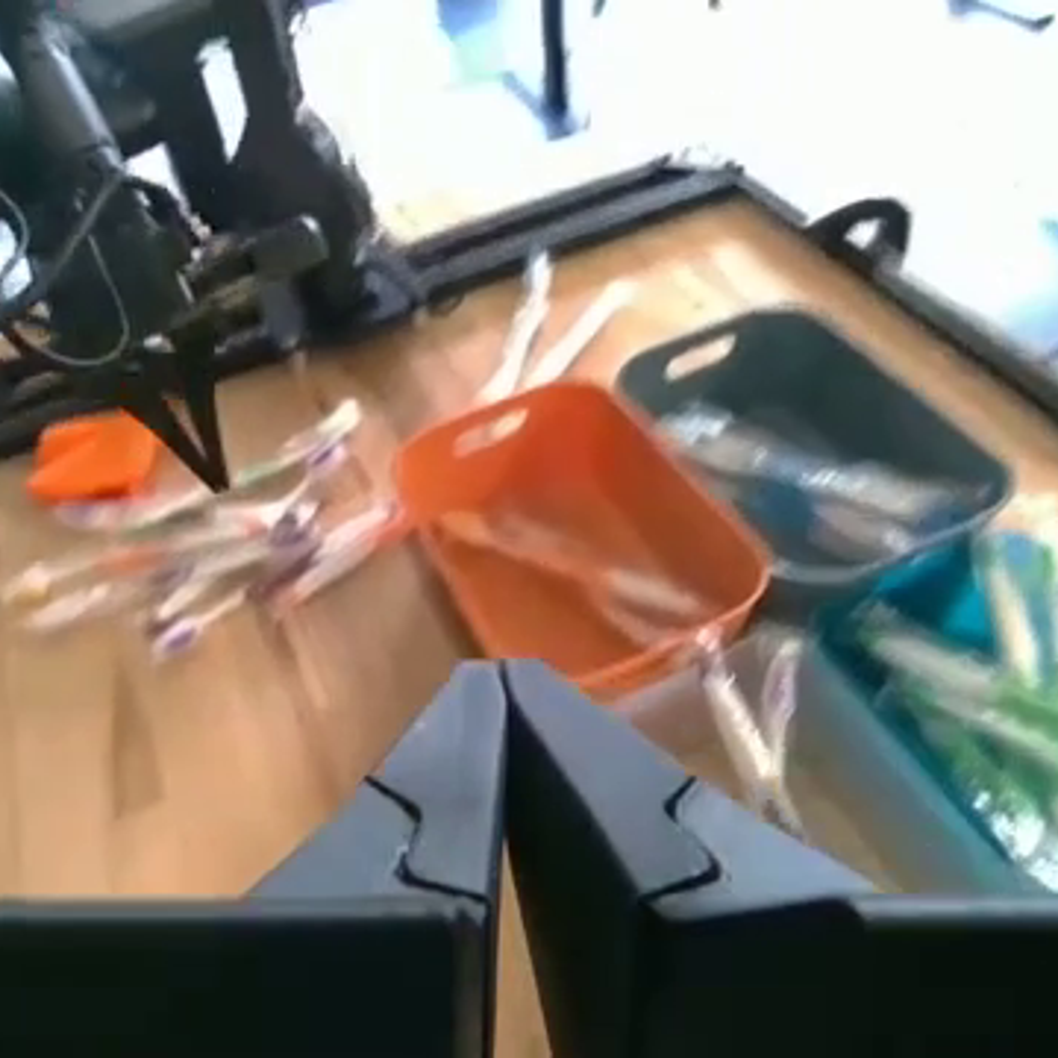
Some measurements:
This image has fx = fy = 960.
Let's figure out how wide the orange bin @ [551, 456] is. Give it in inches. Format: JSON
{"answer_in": 6.0}

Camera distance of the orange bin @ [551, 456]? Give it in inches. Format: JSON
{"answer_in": 24.2}

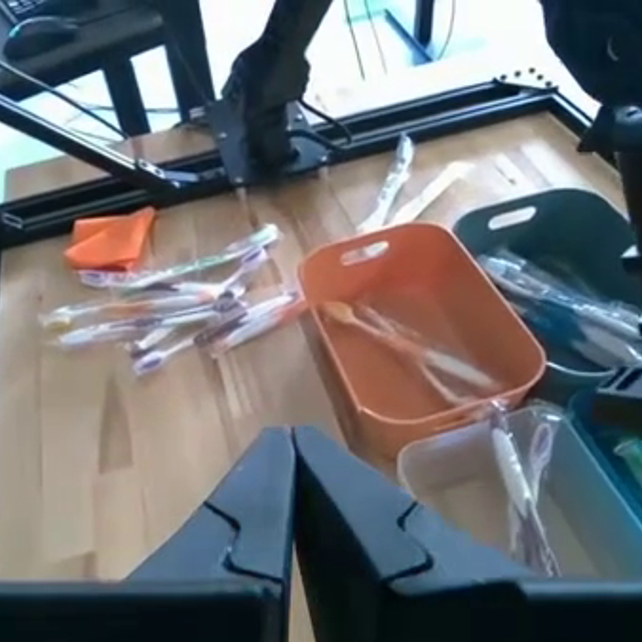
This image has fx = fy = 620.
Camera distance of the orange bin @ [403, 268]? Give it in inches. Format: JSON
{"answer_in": 23.6}

